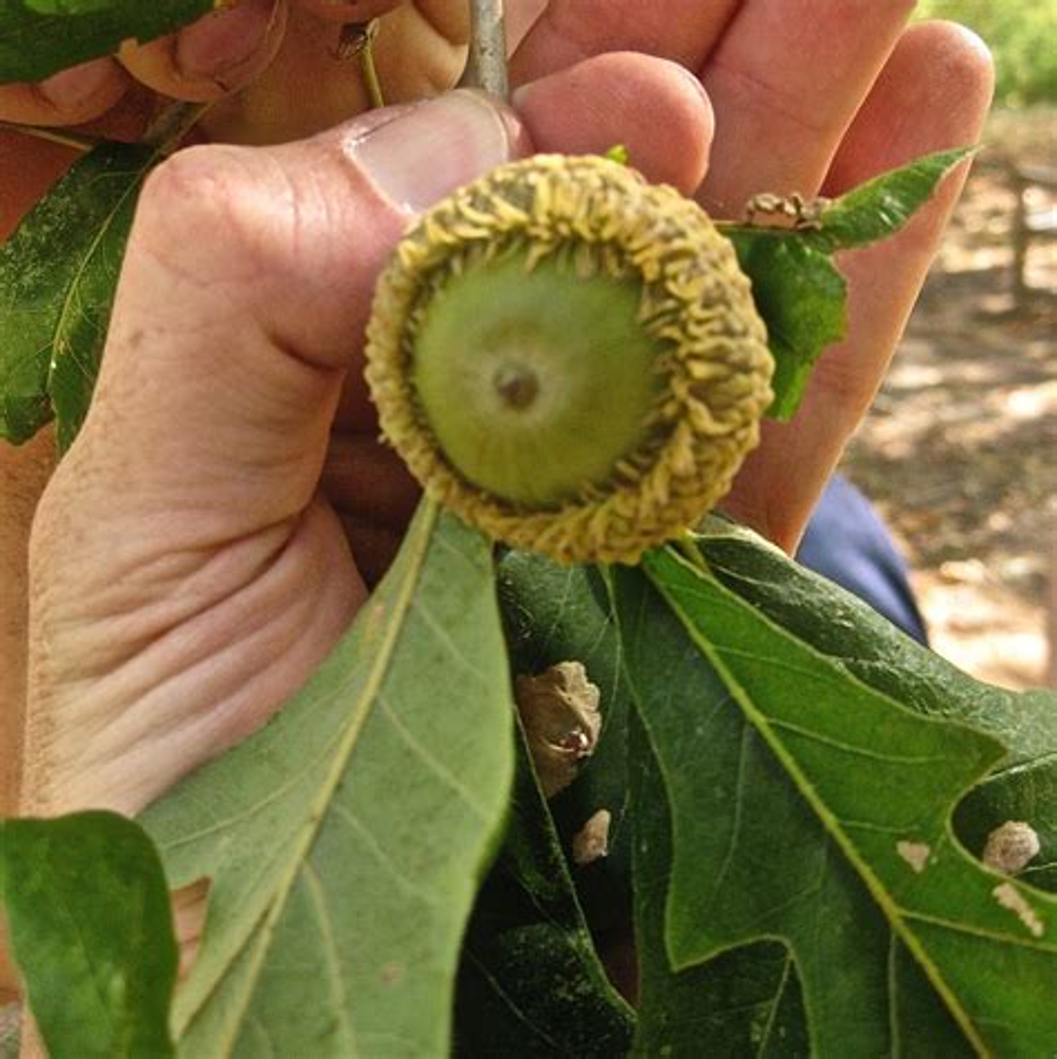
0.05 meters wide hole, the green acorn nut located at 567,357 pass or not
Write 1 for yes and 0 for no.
1
